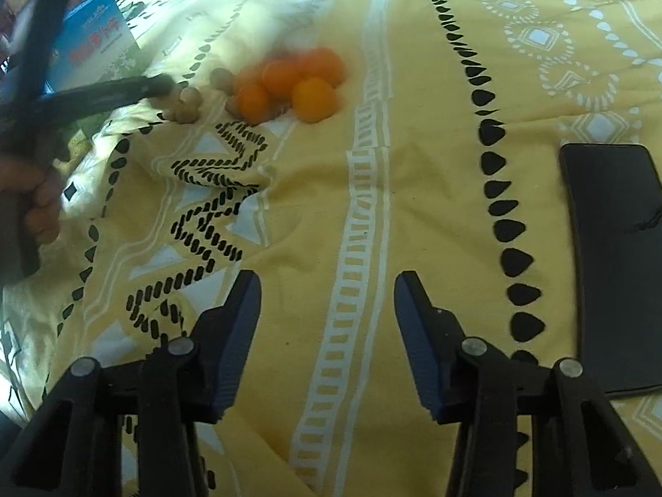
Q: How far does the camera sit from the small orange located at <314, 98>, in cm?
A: 26.5 cm
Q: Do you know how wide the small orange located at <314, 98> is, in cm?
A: 3.6 cm
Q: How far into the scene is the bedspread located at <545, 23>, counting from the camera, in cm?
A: 27.4 cm
